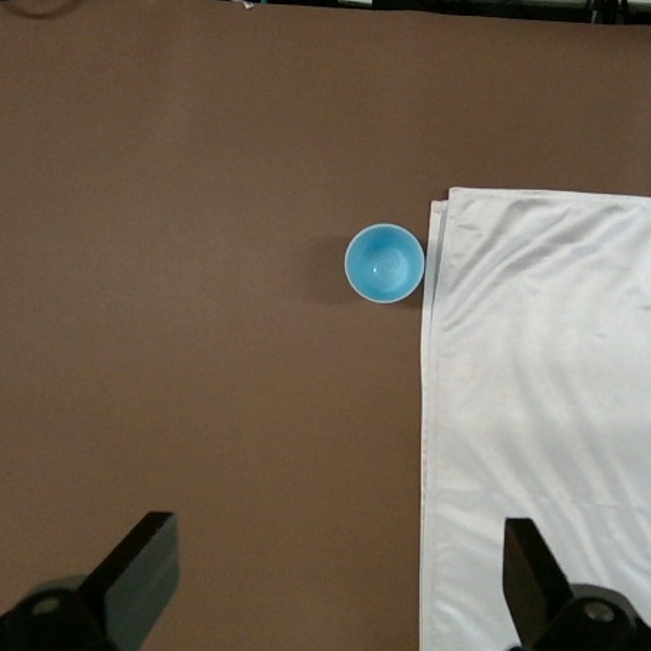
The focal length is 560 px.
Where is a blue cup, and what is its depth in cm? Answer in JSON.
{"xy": [382, 262], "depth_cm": 60.8}
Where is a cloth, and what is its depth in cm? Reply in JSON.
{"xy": [625, 355], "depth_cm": 61.4}
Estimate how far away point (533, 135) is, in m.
0.61
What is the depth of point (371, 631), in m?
0.63
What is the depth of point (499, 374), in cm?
61.8
